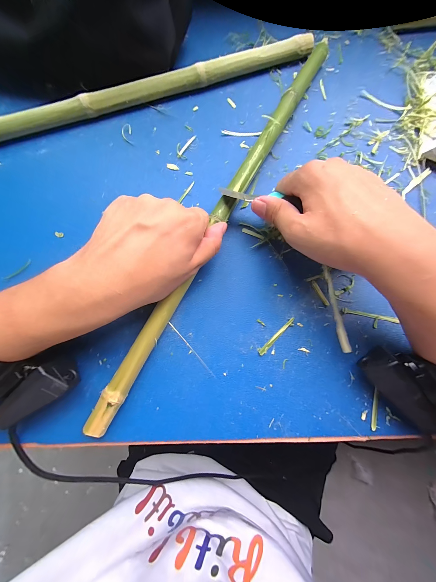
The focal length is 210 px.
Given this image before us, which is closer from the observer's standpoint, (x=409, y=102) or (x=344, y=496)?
(x=409, y=102)

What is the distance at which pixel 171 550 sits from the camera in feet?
0.685

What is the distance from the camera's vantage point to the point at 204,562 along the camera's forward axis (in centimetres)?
20.8

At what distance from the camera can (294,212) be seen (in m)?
0.184

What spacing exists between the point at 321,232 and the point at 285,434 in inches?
7.53

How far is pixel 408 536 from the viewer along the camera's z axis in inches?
32.37

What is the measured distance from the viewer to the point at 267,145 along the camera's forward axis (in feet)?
0.797

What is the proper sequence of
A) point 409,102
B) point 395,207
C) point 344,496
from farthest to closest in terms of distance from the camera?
point 344,496
point 409,102
point 395,207

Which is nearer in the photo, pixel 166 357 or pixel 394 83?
pixel 166 357

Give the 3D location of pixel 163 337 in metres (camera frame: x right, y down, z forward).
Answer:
(-0.057, 0.049, 0.223)

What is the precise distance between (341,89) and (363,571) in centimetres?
168.0

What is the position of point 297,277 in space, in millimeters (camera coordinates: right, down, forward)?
(87, -15, 234)

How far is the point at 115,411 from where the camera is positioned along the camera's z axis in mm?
198

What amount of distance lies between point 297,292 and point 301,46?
0.322m

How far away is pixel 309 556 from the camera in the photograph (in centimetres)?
37.8

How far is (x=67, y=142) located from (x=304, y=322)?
359mm

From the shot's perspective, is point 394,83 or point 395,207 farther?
point 394,83

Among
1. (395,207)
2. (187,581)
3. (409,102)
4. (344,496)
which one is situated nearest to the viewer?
(395,207)

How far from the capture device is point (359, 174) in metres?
0.173

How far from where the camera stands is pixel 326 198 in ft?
0.542

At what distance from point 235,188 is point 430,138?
0.256 metres

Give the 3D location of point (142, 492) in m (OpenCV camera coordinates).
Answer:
(-0.094, 0.252, 0.265)

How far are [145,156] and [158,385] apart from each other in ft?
0.884
